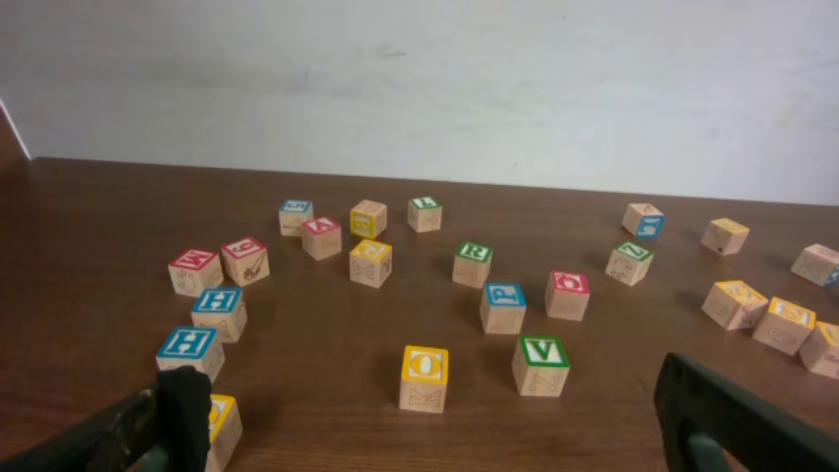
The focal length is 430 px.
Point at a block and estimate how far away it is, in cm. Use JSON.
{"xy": [424, 384], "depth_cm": 27.9}
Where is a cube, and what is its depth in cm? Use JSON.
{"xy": [197, 275], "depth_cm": 36.9}
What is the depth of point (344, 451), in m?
0.264
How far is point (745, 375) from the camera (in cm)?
34.1
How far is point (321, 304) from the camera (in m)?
0.381
